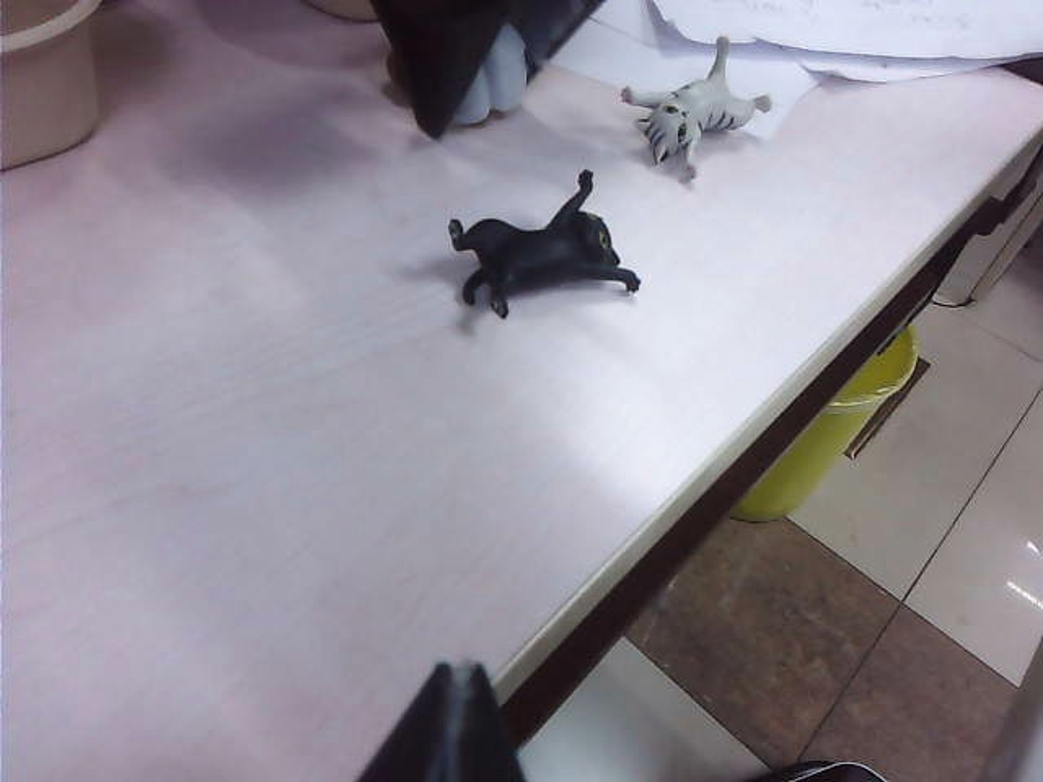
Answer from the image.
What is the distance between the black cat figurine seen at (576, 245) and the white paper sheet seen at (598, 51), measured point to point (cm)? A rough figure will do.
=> 15
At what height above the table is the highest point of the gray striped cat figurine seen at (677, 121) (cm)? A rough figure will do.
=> 2
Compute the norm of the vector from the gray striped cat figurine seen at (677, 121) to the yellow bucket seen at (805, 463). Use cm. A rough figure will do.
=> 71
